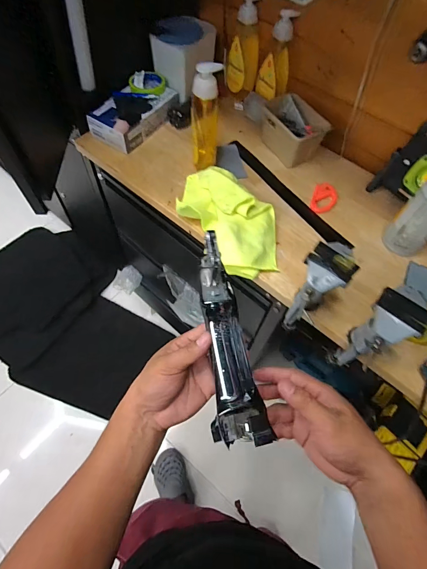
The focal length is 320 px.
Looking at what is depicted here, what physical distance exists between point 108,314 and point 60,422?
20.01 inches

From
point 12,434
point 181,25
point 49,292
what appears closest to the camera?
point 181,25

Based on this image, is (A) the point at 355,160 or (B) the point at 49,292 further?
(B) the point at 49,292

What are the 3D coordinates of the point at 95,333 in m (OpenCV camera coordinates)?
(-0.545, 0.227, 1.460)

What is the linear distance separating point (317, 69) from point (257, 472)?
128.0cm

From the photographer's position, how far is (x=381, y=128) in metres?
0.796

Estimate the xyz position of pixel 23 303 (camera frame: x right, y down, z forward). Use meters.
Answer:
(-0.861, 0.087, 1.441)

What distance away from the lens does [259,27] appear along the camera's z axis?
2.642ft

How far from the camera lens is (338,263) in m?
0.509

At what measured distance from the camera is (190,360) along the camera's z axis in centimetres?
33.8

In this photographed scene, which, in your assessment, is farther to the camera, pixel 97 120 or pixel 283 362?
pixel 283 362

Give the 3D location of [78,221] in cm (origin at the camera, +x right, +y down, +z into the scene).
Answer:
(-61.5, -28.7, 145.2)

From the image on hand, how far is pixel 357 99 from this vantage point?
2.528ft

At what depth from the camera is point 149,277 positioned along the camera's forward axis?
1228 millimetres

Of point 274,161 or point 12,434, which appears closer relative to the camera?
point 274,161

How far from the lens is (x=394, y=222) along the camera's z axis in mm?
676

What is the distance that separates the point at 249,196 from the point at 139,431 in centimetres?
50.7

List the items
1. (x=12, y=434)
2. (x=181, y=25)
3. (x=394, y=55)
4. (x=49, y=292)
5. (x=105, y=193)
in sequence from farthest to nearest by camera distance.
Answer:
(x=49, y=292)
(x=12, y=434)
(x=105, y=193)
(x=181, y=25)
(x=394, y=55)

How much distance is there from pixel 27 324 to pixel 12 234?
465 mm

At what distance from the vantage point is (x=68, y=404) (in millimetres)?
1385

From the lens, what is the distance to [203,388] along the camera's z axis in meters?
0.367

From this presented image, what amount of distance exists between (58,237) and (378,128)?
1372mm

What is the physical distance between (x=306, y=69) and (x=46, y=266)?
4.302 feet
